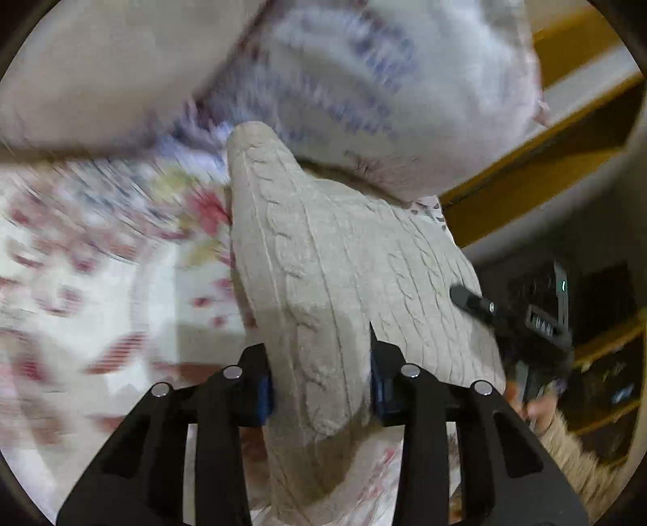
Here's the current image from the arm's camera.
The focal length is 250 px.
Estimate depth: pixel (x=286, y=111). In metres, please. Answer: about 0.182 metres
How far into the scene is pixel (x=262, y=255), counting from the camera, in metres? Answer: about 0.097 metres
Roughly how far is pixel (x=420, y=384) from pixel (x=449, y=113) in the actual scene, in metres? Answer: about 0.251 metres
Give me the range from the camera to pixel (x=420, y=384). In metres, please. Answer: about 0.069 metres
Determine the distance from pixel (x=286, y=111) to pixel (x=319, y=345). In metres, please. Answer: about 0.191 metres
